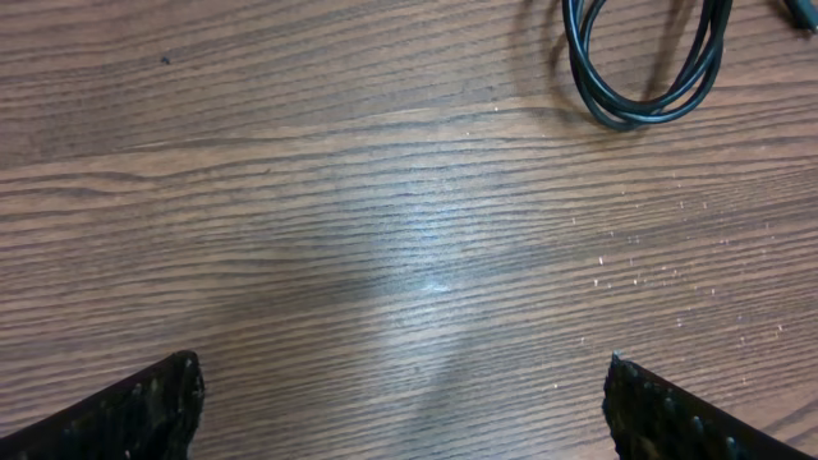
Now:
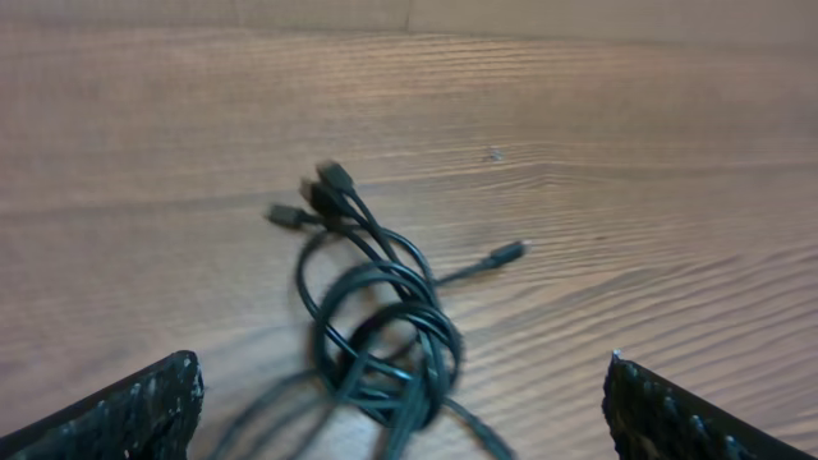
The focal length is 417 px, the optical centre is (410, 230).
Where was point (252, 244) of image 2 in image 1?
out of view
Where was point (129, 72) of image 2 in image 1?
out of view
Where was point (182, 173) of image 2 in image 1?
out of view
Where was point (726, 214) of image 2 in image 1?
out of view
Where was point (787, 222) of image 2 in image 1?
out of view
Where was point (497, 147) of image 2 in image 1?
out of view
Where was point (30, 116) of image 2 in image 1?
out of view
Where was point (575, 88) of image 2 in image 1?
out of view
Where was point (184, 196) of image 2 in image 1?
out of view
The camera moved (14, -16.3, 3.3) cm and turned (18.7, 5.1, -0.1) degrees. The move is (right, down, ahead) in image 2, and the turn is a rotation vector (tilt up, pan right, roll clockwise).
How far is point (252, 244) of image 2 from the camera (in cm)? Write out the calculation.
Match in image 1: out of view, so can't triangulate
Estimated depth ≈ 26.7 cm
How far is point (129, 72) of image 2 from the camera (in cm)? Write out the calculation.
Match in image 1: out of view, so can't triangulate
Estimated depth ≈ 30.7 cm
